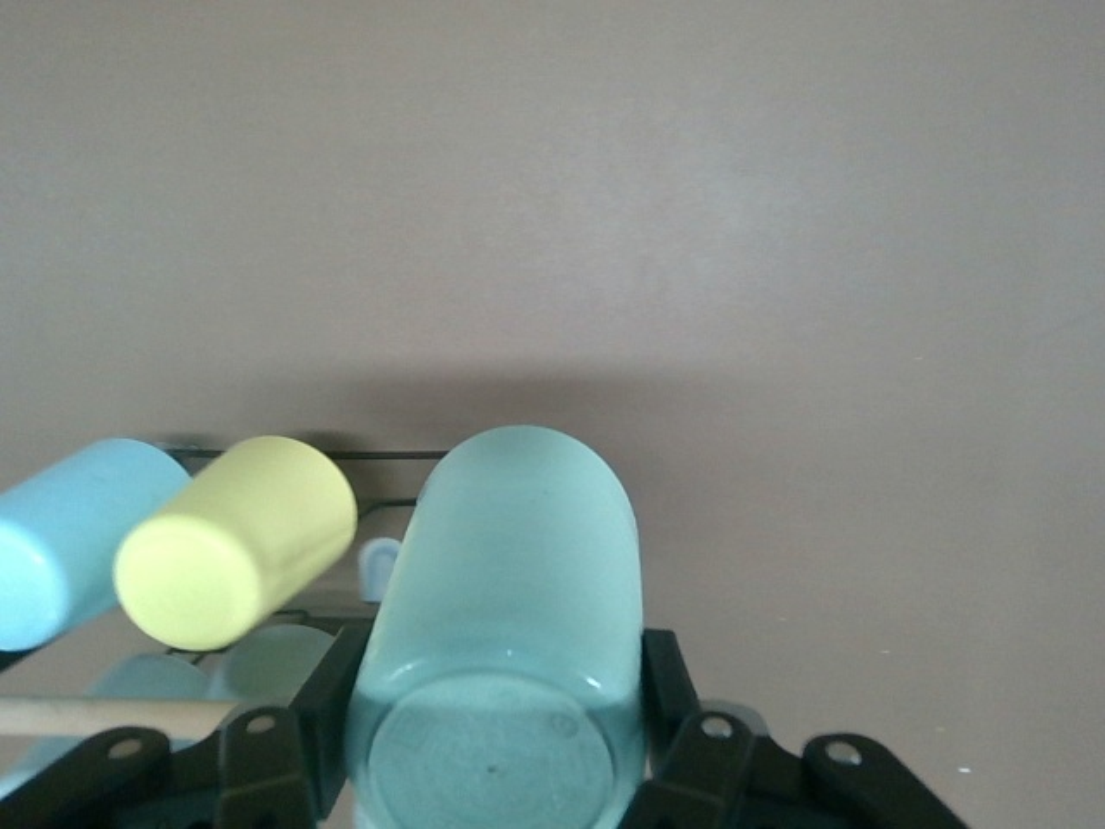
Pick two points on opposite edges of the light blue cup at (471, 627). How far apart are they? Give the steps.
Physical size: about 5.7 cm
Endpoints: (375, 627), (641, 627)
Size in pixels = 641 - 375 = 266 px
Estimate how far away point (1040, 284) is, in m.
0.37
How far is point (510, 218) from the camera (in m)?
0.38
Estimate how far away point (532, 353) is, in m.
0.39
